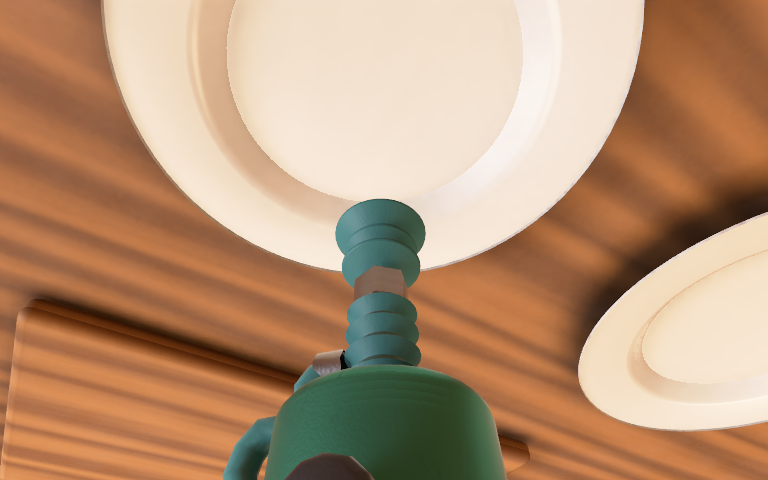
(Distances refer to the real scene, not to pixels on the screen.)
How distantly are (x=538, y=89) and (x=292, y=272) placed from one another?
0.588 ft

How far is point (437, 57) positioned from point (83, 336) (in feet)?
0.929

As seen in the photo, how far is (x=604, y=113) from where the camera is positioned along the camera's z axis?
0.204 metres

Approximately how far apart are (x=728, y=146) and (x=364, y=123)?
191 millimetres

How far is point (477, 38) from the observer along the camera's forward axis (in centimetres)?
19.4

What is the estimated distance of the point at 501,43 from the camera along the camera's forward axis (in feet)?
0.641

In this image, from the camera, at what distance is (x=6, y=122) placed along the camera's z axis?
0.220m

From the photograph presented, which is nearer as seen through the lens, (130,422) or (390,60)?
(390,60)

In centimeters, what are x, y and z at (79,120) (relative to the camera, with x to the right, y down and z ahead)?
(-14.9, -5.8, 22.0)

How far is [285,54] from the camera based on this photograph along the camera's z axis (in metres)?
0.197

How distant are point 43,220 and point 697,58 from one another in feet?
1.152

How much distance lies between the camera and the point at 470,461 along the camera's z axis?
0.207 ft

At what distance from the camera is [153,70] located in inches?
7.44

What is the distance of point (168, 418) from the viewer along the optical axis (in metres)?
0.367

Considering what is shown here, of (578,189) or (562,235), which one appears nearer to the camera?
(578,189)

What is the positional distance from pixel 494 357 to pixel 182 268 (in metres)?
0.238

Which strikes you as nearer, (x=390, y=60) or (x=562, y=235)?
(x=390, y=60)

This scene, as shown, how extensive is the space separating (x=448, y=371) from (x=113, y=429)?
0.284 meters

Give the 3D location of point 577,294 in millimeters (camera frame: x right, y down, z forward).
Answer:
(133, 37, 309)

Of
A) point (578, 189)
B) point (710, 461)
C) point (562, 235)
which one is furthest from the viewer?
point (710, 461)

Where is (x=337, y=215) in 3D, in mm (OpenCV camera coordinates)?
(-25, -13, 247)

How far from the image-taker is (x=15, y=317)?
314 millimetres

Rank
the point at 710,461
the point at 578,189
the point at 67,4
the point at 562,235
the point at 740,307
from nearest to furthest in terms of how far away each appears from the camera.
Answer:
1. the point at 67,4
2. the point at 578,189
3. the point at 562,235
4. the point at 740,307
5. the point at 710,461
